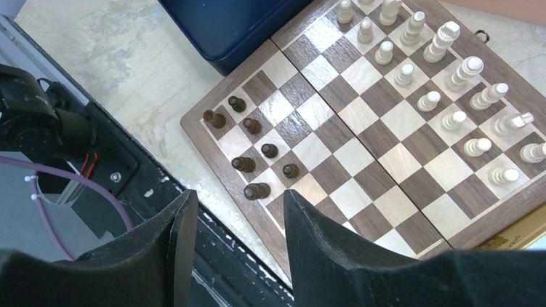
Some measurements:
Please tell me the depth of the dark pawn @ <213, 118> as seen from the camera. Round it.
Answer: 34 centimetres
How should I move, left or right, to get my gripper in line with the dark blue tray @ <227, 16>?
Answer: left
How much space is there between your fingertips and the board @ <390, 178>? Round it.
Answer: 21 centimetres
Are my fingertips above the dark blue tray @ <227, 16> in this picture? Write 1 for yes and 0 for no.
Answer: 0
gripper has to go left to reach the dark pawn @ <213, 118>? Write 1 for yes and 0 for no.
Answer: 1
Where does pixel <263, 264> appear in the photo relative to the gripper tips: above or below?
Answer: below
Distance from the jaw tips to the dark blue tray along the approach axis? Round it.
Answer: 31 centimetres
